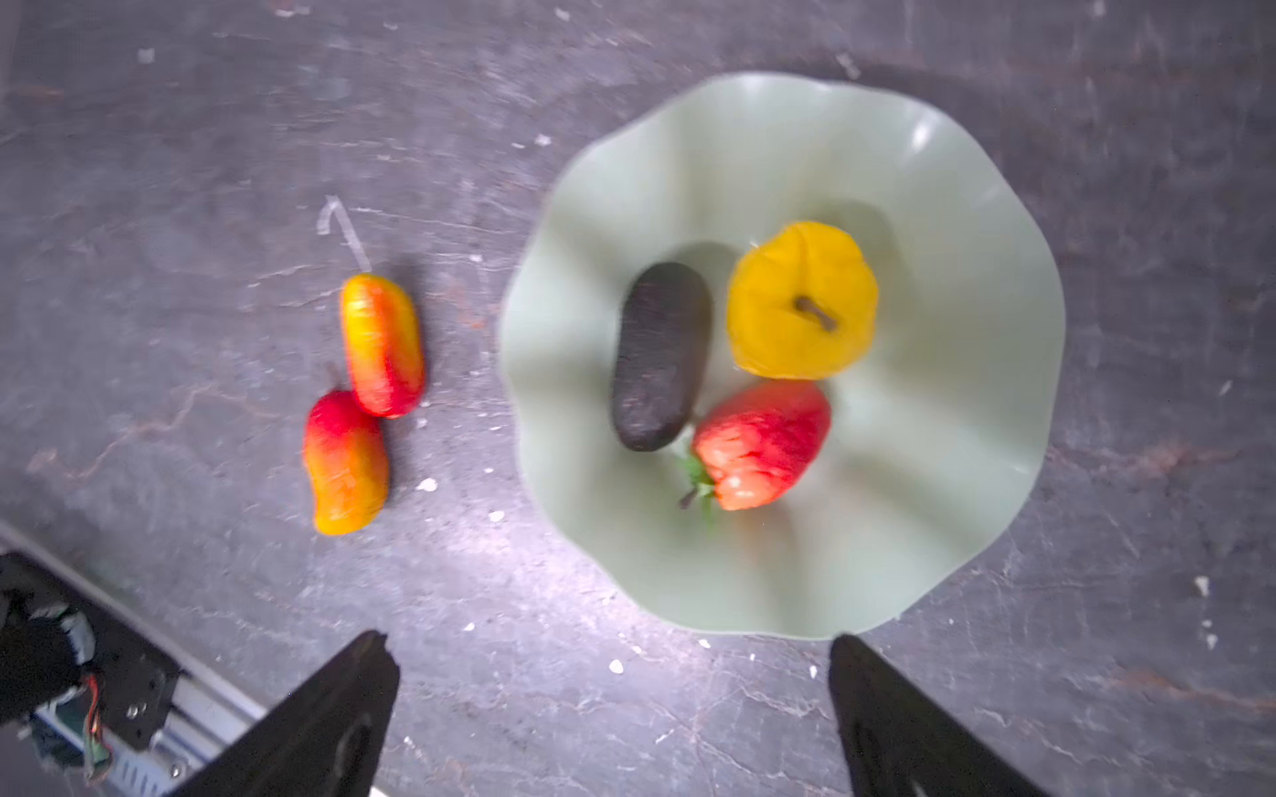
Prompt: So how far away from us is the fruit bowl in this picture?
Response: 20.5 centimetres

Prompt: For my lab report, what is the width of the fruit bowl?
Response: 23.0 centimetres

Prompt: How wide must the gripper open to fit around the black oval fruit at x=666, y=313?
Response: 4.3 centimetres

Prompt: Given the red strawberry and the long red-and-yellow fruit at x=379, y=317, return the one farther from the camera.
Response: the long red-and-yellow fruit

